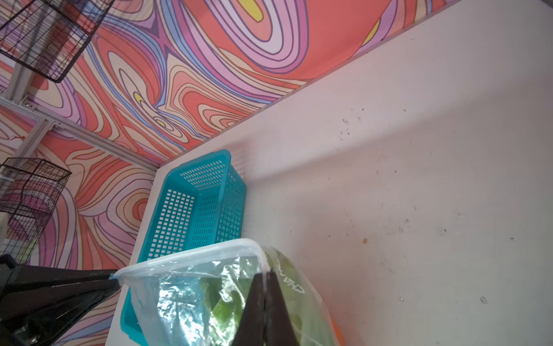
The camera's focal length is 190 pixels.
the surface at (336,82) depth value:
465 mm.
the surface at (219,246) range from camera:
144 mm.
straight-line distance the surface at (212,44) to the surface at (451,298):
619 mm.
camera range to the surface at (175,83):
578 mm.
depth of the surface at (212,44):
484 mm.
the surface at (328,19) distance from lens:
430 mm.
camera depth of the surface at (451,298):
228 mm.
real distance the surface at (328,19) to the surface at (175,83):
441 mm.
